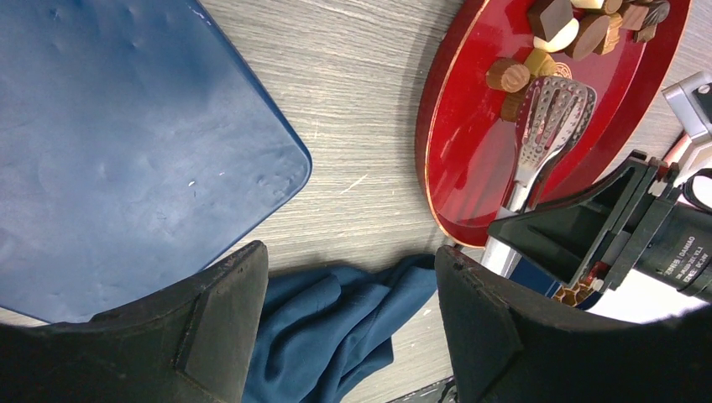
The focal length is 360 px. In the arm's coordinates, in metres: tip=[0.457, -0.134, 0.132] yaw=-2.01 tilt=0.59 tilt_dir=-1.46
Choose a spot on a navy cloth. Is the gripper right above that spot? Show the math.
Navy cloth: pixel (337, 310)
Spot straight below the gripper: (270, 154)
Gap right in the picture ≈ 0.033 m
Gap up in the picture ≈ -0.144 m
Picture right, in the arm's axes = (cos(yaw), sin(yaw)) = (cos(-2.01), sin(-2.01)) = (-0.425, -0.905)
Picture up, in the arm's axes = (-sin(yaw), cos(yaw)) = (0.905, -0.425)
Move = gap right × picture right + gap up × picture up = 0.033 × (-0.425, -0.905) + (-0.144) × (0.905, -0.425) = (-0.144, 0.031) m
New position = tip + move = (0.457, -0.134) + (-0.144, 0.031) = (0.313, -0.103) m
Length of the move = √((-0.144)² + 0.031²) = 0.147 m
Lined up (within 0.02 m)? 0.147 ≥ 0.02, so no
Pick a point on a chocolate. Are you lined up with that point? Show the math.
Chocolate: pixel (508, 75)
Spot straight below the gripper: (270, 154)
Gap right in the picture ≈ 0.184 m
Gap up in the picture ≈ 0.029 m
Picture right, in the arm's axes = (cos(yaw), sin(yaw)) = (cos(-2.01), sin(-2.01)) = (-0.425, -0.905)
Picture up, in the arm's axes = (-sin(yaw), cos(yaw)) = (0.905, -0.425)
Move = gap right × picture right + gap up × picture up = 0.184 × (-0.425, -0.905) + 0.029 × (0.905, -0.425) = (-0.052, -0.179) m
New position = tip + move = (0.457, -0.134) + (-0.052, -0.179) = (0.405, -0.313) m
Length of the move = √((-0.052)² + (-0.179)²) = 0.186 m
Lined up (within 0.02 m)? 0.186 ≥ 0.02, so no
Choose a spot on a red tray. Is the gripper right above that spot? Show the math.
Red tray: pixel (466, 142)
Spot straight below the gripper: (270, 154)
Gap right in the picture ≈ 0.173 m
Gap up in the picture ≈ -0.030 m (measured in the arm's xy plane; from this camera angle, the point appears above the landing spot)
Picture right, in the arm's axes = (cos(yaw), sin(yaw)) = (cos(-2.01), sin(-2.01)) = (-0.425, -0.905)
Picture up, in the arm's axes = (-sin(yaw), cos(yaw)) = (0.905, -0.425)
Move = gap right × picture right + gap up × picture up = 0.173 × (-0.425, -0.905) + (-0.030) × (0.905, -0.425) = (-0.101, -0.144) m
New position = tip + move = (0.457, -0.134) + (-0.101, -0.144) = (0.356, -0.278) m
Length of the move = √((-0.101)² + (-0.144)²) = 0.176 m
Lined up (within 0.02 m)? 0.176 ≥ 0.02, so no
